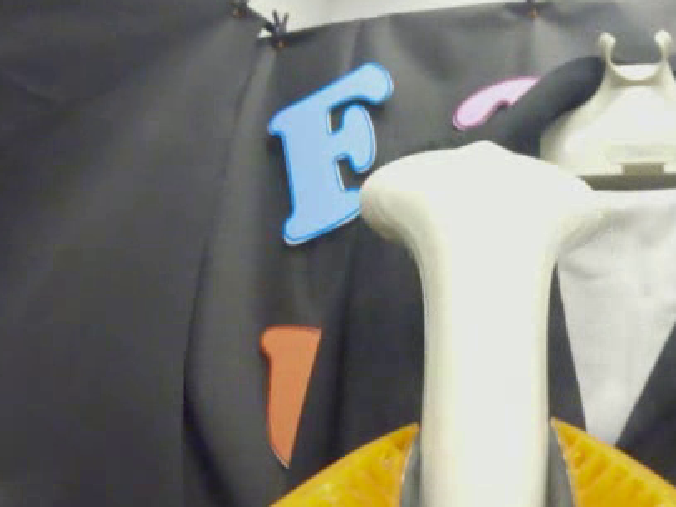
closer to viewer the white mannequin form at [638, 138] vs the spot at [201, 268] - the white mannequin form at [638, 138]
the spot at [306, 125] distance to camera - 97.3 cm
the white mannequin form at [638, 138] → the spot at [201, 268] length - 76.0 cm
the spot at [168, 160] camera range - 89.4 cm
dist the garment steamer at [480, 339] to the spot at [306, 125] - 89.9 cm
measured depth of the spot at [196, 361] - 85.4 cm
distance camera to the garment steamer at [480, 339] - 12.9 cm
